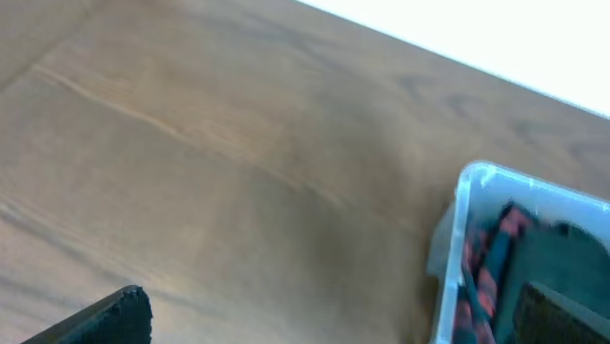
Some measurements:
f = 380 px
Q1. Who's farther from the camera here, the spot at <527, 63> or the spot at <227, 208>?
A1. That would be the spot at <527, 63>.

Q2. What's the depth of the spot at <575, 257> in this frame?
A2. Roughly 33.1 centimetres.

Q3. Camera distance of the spot at <156, 232>?
A3. 48.0 centimetres or so.

Q4. Is the spot at <459, 253> set back farther from the camera than the spot at <321, 47>?
A4. no

